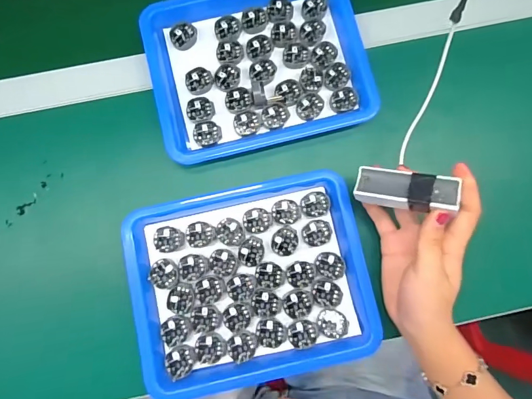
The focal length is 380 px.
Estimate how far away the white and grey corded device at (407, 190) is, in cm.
30.9
